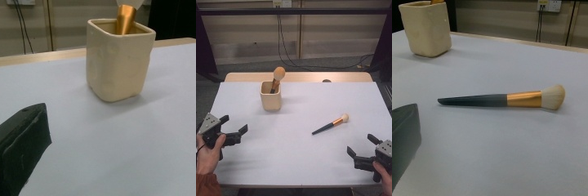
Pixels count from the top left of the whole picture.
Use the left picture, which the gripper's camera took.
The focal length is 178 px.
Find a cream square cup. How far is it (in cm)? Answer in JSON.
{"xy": [118, 60], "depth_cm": 23.5}
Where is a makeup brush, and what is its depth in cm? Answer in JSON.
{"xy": [126, 16], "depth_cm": 27.0}
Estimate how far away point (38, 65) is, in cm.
36.1
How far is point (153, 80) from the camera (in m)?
0.361
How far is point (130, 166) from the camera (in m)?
0.197
